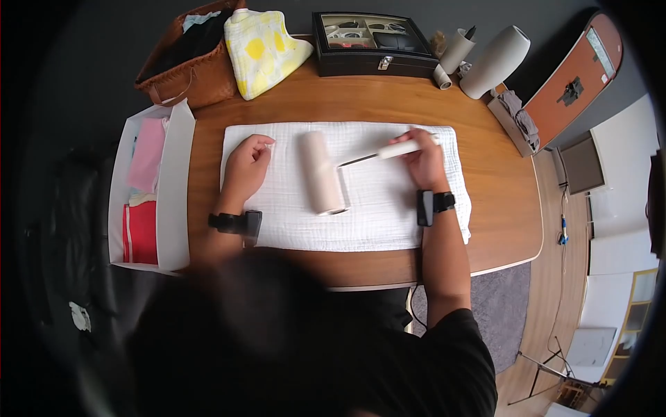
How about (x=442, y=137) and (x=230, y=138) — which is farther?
(x=442, y=137)

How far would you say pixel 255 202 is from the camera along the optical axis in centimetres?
39.9

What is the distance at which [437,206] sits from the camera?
377mm

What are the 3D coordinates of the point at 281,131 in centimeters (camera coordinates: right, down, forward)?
(-12.4, -15.3, 42.7)

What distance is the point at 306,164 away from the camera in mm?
405

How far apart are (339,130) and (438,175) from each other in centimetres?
22.6

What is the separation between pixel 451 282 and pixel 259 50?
65.2 cm

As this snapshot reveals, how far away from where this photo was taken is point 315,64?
50.2 centimetres

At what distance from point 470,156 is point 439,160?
0.649 ft

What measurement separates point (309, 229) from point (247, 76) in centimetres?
37.1

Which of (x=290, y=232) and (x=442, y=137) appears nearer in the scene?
(x=290, y=232)

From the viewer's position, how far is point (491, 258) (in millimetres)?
443

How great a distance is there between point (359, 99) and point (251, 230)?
15.66 inches

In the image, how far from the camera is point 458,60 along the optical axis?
479 millimetres

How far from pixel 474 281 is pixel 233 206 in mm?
1400

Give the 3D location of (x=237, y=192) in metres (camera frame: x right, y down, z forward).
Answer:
(-0.182, -0.020, 0.347)

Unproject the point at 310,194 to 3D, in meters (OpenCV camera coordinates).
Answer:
(-0.055, -0.018, 0.399)

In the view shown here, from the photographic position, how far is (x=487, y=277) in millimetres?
1127

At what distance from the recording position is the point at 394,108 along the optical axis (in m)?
0.490

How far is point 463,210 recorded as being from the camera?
434 mm
